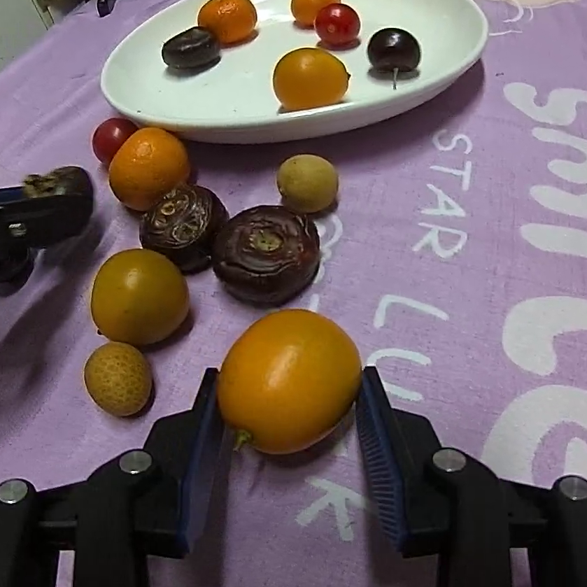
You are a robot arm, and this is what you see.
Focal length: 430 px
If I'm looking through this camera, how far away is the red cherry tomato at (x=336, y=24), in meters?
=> Around 0.243 m.
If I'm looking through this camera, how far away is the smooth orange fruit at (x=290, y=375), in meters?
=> Around 0.100 m.
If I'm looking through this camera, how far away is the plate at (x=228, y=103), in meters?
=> Around 0.239 m.
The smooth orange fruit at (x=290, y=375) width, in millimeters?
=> About 38 mm, judging by the image.
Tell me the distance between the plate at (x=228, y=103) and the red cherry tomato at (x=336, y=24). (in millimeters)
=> Around 89 mm, point to point.
